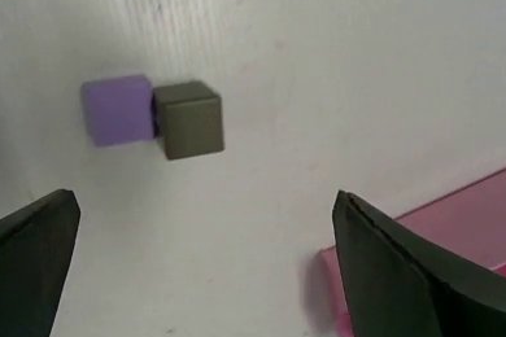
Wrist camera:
true width of the green block at x=190, y=106 (mm) = 30
the small purple block at x=114, y=103 real width (mm) = 31
3D dist the green block at x=190, y=106 to the small purple block at x=114, y=103 (mm) = 35
the green block at x=190, y=106 camera range (mm) = 234
the small purple block at x=114, y=103 range from camera (mm) = 237
